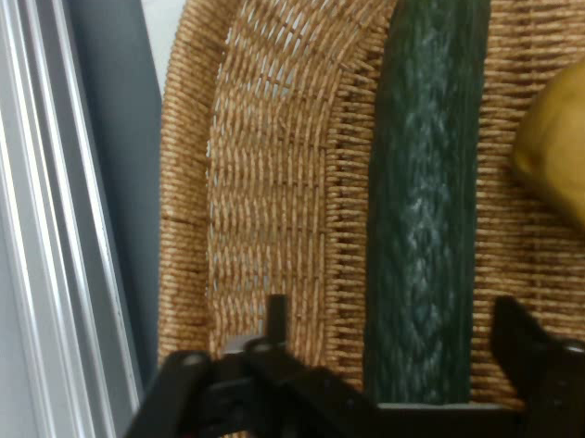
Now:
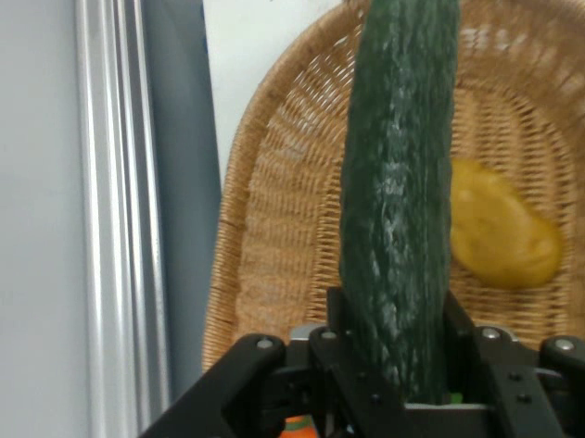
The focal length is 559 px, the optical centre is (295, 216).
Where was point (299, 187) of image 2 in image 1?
[291, 142]
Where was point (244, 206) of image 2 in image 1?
[202, 185]
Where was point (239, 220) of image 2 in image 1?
[196, 212]
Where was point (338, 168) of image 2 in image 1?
[350, 106]
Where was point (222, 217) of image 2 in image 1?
[164, 210]
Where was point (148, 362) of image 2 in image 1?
[110, 394]
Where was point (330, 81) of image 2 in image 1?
out of view
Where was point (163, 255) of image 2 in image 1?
[114, 248]
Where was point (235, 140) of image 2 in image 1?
[170, 72]
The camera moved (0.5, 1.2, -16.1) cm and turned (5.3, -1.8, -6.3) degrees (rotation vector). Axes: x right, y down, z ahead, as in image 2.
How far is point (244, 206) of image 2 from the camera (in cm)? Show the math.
Same point in image 1: (202, 185)
Lens distortion: small
Without the rotation = (202, 185) rotated by (-5.3, 1.8, 6.3) degrees = (221, 228)
Parallax in x = 221 - 244 = -23 px
Pixels from centre = 221 - 295 = -74 px
Depth = (focal length × move right - pixels from centre × move ahead) / parallax = (559 × 0.5 - (-74) × (-16.1)) / (-23) = (279.5 - 1191.4) / (-23) = -911.9 / (-23) = 39.6 cm
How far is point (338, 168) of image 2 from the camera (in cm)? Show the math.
Same point in image 1: (350, 106)
Lens distortion: small
Without the rotation = (350, 106) rotated by (-5.3, 1.8, 6.3) degrees = (376, 166)
Parallax in x = 376 - 338 = 38 px
Pixels from centre = 376 - 295 = 81 px
Depth = (focal length × move right - pixels from centre × move ahead) / parallax = (559 × 0.5 - 81 × (-16.1)) / 38 = (279.5 - (-1304.1)) / 38 = 1583.6 / 38 = 41.7 cm
